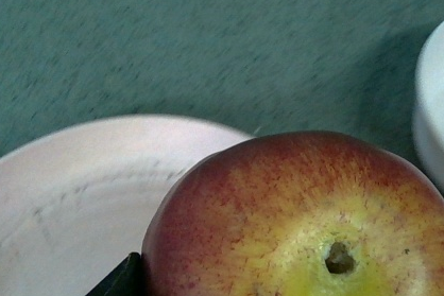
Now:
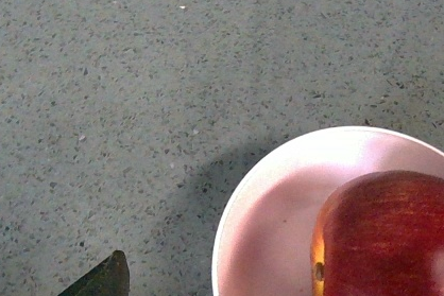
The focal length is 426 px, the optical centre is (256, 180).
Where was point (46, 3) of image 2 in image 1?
out of view
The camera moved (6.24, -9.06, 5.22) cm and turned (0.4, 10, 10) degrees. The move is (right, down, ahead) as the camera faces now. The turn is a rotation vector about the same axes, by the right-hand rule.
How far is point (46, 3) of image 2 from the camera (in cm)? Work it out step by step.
In image 1: out of view, so can't triangulate
Estimated depth: about 26.5 cm
